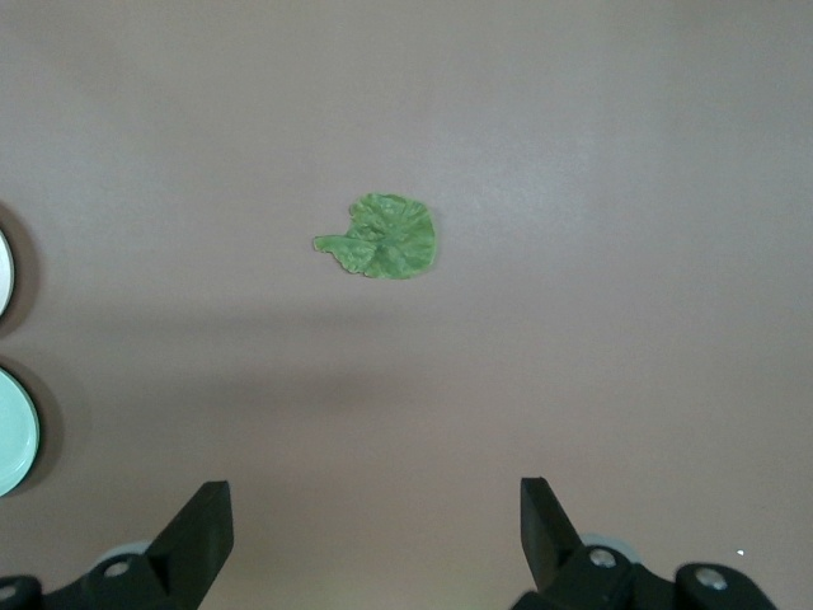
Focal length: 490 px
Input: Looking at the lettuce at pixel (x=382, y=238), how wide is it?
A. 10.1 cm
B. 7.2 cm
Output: A. 10.1 cm
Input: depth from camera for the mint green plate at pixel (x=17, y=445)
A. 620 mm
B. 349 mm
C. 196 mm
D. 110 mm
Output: A. 620 mm
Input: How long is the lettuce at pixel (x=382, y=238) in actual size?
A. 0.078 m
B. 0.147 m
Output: B. 0.147 m
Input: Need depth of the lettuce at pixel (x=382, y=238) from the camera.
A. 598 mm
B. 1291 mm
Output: A. 598 mm
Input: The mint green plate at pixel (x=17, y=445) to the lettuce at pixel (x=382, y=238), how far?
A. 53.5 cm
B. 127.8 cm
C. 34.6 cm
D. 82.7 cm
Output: A. 53.5 cm
